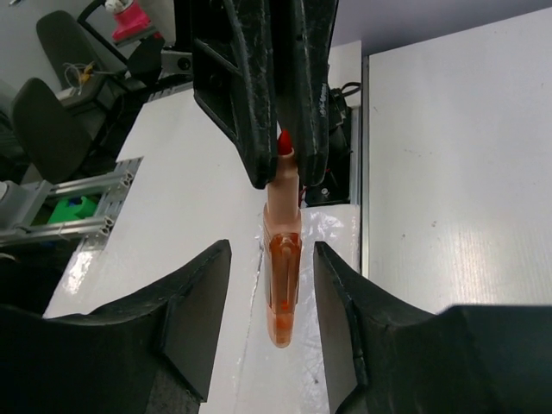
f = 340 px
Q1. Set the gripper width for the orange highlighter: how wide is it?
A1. 13 mm

